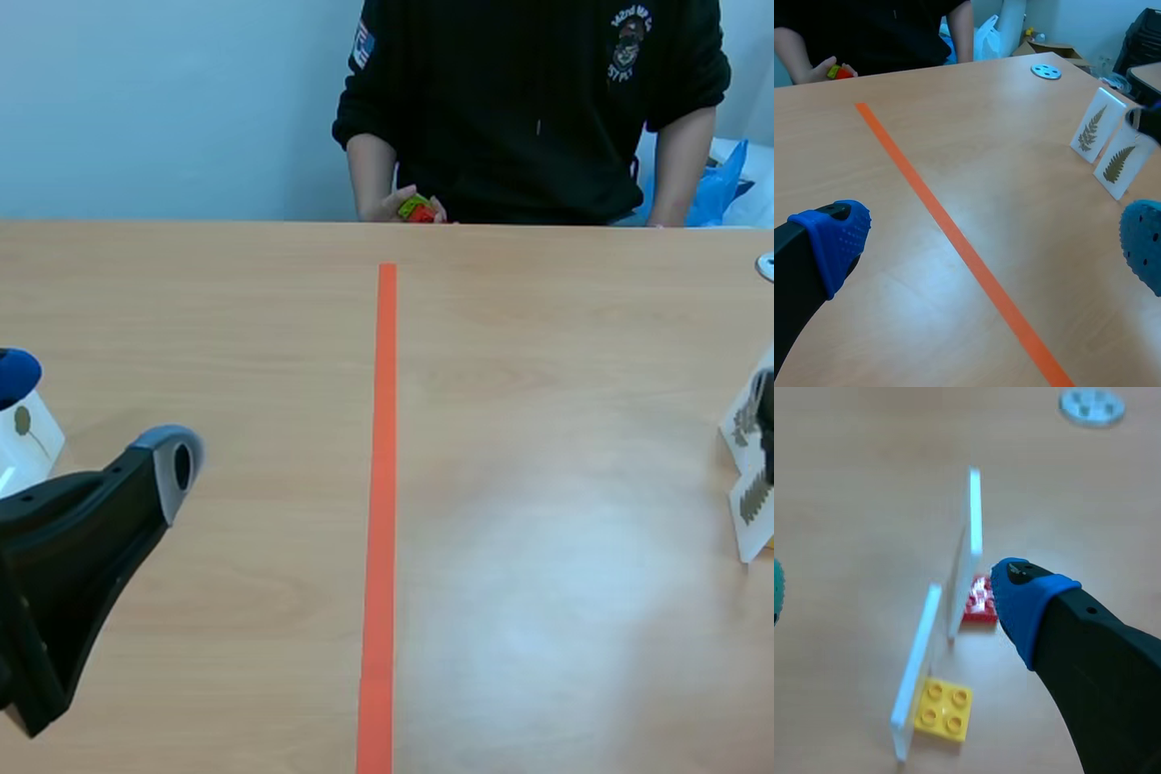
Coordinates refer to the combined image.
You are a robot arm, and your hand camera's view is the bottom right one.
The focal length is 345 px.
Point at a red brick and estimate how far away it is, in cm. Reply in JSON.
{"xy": [980, 601], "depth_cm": 27.6}
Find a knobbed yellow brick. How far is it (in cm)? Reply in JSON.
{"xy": [942, 708], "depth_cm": 22.8}
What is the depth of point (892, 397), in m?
0.47
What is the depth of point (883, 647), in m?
0.27
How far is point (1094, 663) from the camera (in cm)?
7.9
